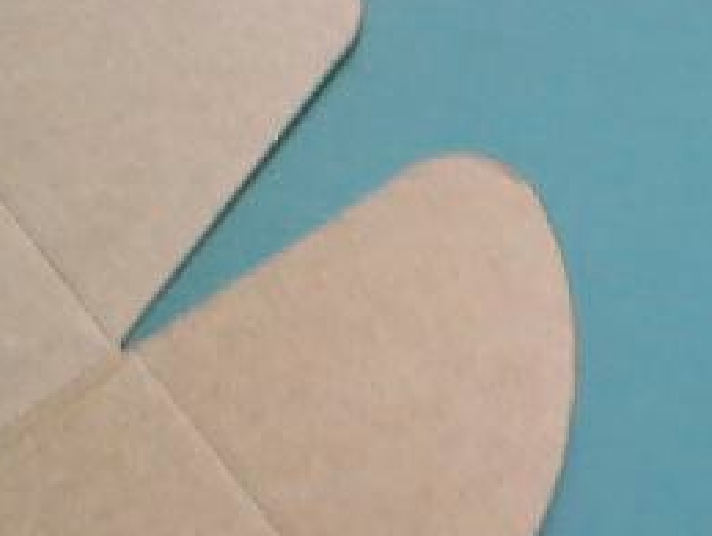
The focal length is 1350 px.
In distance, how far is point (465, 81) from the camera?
1.056ft

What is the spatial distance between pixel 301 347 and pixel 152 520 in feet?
0.156

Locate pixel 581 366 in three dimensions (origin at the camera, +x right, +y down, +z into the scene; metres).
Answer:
(0.049, 0.022, 0.294)

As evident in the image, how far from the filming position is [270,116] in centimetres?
31.5

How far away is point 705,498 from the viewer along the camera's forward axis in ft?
0.926

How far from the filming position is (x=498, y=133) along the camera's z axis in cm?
31.6

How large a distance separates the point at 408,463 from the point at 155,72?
109 millimetres

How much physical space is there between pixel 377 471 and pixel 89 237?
3.22 inches

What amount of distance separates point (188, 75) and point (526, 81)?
0.257 ft

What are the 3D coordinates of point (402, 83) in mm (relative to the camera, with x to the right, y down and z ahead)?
(11, -43, 322)

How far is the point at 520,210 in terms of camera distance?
0.306 metres

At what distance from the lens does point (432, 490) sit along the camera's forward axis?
28.1cm

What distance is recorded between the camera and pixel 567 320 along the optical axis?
296mm

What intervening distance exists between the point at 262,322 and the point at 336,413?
0.086ft

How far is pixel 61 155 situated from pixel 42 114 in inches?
0.45

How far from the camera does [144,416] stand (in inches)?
11.28

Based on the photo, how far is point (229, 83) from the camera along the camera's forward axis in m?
0.319

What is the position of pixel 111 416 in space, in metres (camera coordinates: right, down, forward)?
(-0.050, 0.031, 0.287)
